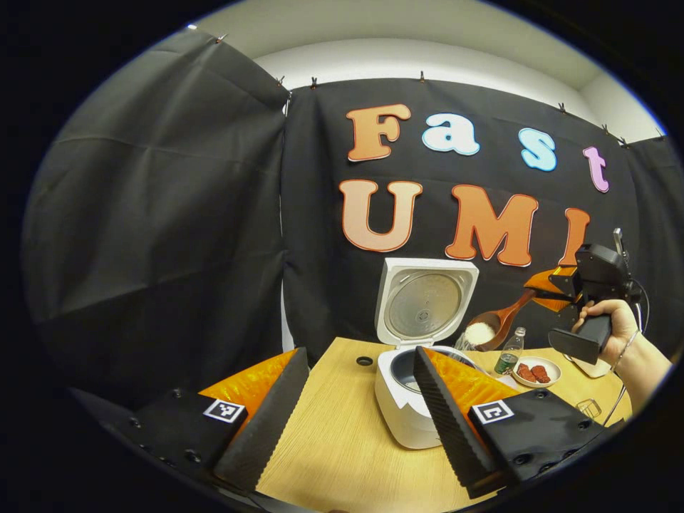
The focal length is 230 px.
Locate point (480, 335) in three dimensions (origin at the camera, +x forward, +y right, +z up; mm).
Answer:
(326, 242, -161)

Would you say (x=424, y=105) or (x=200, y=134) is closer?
(x=200, y=134)

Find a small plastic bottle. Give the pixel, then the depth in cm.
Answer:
(511, 353), 44.5 cm

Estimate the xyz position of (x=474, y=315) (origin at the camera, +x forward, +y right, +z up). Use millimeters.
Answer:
(772, 527, -272)

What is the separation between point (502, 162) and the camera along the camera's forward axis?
2.182 ft

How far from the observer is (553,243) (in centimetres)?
62.6

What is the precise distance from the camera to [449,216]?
76.8 cm

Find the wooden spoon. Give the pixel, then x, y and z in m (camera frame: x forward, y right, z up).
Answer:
[496,323], at (0.320, 0.270, -0.135)

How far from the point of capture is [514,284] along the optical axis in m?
0.705

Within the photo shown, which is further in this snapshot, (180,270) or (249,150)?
(249,150)

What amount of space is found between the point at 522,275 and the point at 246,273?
1081 millimetres

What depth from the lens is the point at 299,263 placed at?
3.351 ft

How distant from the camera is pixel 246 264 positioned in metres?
0.813

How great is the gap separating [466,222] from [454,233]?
65mm

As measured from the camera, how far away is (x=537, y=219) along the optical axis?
64.2 cm

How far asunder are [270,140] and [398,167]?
1.858 ft

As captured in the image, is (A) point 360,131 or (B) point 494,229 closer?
(B) point 494,229

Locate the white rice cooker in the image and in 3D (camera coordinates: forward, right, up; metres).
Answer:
(403, 412), at (0.289, 0.097, -0.301)

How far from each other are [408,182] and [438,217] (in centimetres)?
19.3

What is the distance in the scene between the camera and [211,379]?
23.78 inches
